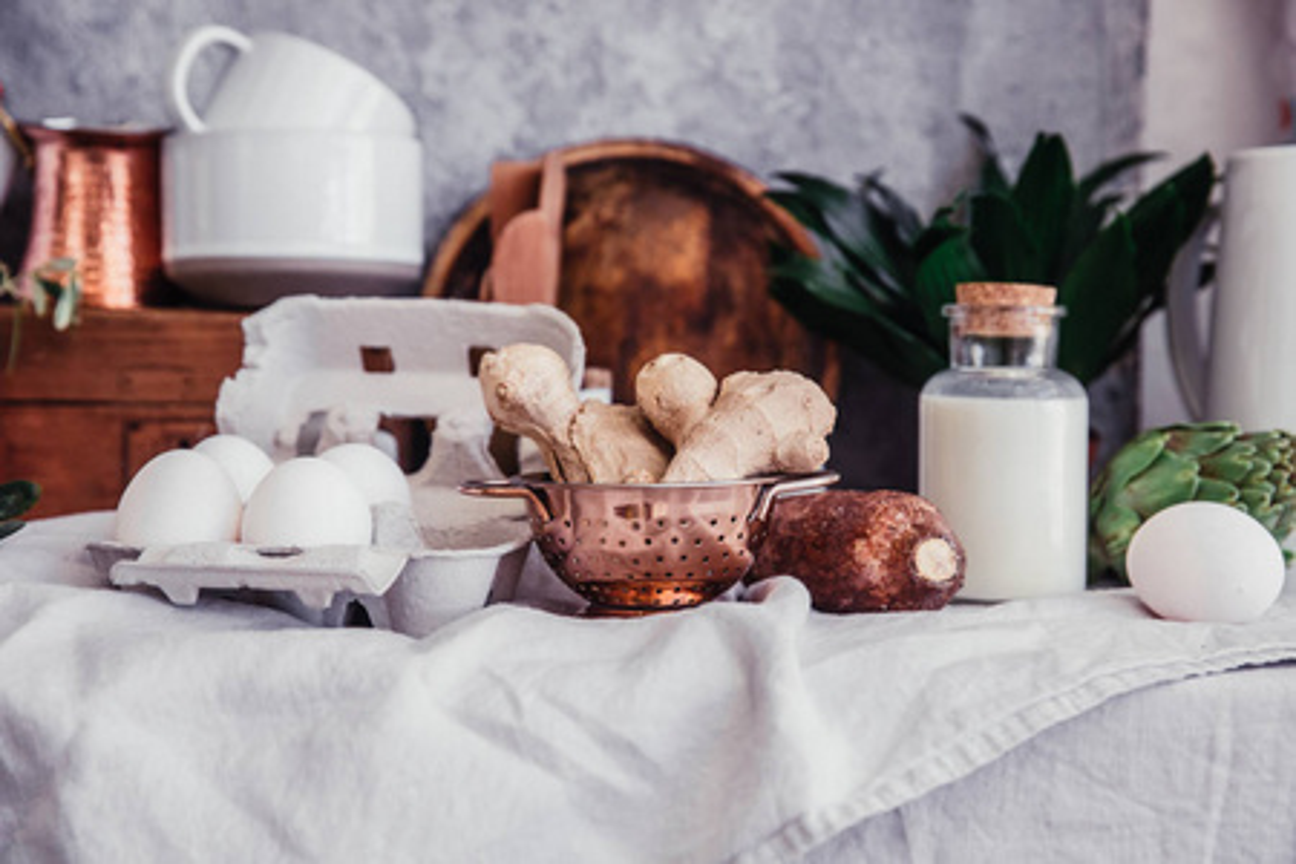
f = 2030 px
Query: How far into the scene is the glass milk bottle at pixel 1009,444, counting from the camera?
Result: about 805 mm
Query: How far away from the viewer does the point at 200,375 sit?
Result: about 1176 mm
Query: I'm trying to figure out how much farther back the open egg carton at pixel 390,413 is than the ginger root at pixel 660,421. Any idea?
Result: about 139 mm
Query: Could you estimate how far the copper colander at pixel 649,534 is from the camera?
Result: about 723 mm
